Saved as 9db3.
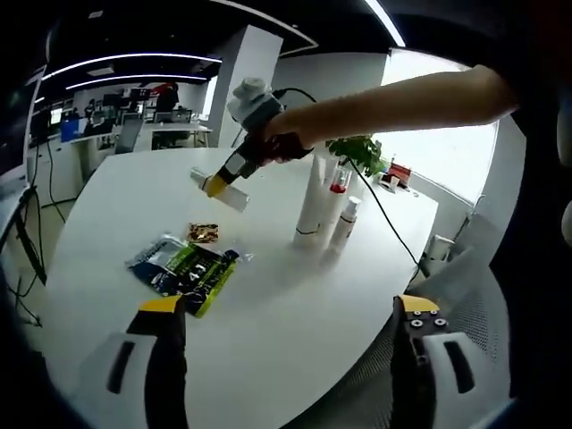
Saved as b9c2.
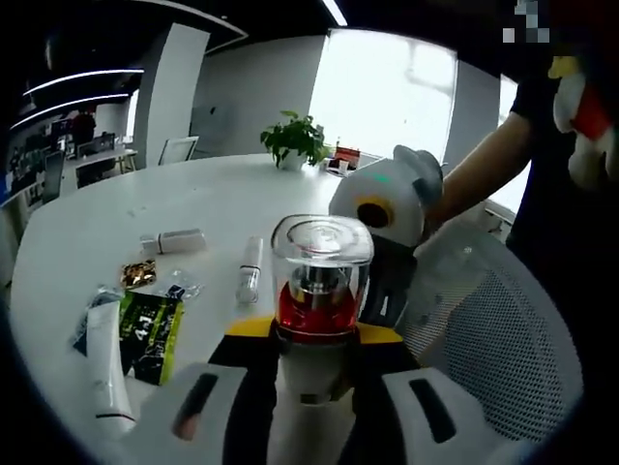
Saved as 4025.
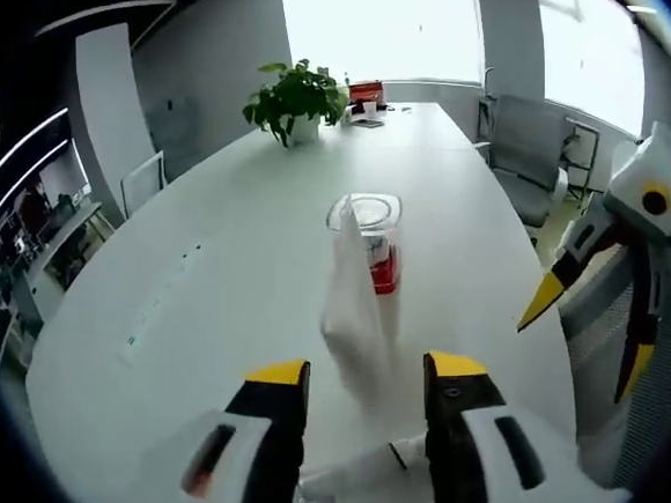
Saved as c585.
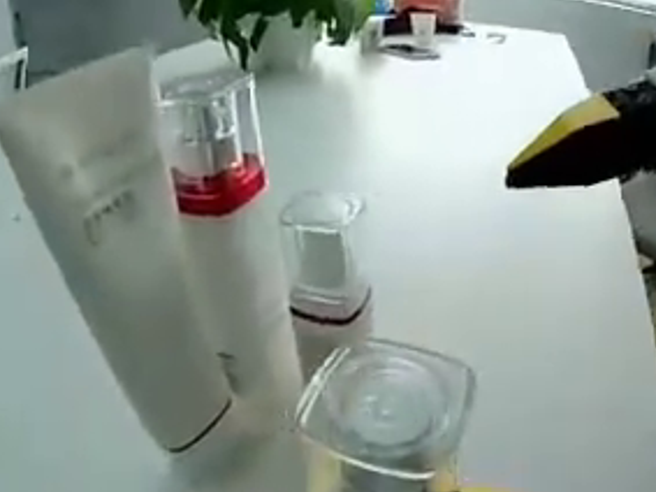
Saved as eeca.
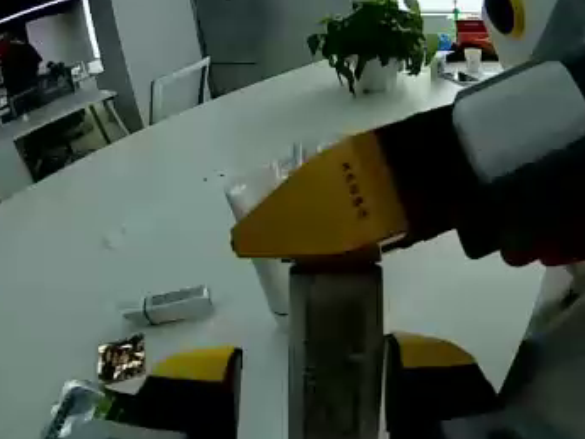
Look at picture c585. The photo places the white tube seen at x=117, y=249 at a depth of 5.9 inches.
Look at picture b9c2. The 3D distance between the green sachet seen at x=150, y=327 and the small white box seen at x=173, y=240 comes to 6.5 inches.
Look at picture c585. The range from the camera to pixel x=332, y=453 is 3.0 inches.
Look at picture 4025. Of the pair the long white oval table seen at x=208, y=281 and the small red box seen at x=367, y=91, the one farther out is the small red box.
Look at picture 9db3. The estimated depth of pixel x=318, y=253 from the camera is 14.9 inches.
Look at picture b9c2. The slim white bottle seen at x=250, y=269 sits 10.3 inches from the camera.
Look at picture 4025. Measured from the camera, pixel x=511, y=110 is 38.8 inches away.
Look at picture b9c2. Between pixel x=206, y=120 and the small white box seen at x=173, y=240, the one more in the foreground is the small white box seen at x=173, y=240.
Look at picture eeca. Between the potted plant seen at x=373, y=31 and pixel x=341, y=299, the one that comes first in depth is pixel x=341, y=299.
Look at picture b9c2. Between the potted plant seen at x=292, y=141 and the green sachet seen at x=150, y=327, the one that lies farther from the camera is the potted plant.
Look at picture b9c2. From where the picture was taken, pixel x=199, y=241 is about 12.4 inches away.
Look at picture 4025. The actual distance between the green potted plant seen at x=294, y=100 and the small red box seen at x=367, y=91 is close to 32.7 inches.
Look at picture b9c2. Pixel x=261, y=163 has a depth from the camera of 47.5 inches.
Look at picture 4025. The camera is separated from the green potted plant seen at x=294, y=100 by 27.5 inches.
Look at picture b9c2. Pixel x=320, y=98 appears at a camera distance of 89.9 inches.
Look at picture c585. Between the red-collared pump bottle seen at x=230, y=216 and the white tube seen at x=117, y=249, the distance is 2.1 inches.
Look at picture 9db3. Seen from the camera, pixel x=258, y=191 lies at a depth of 23.5 inches.
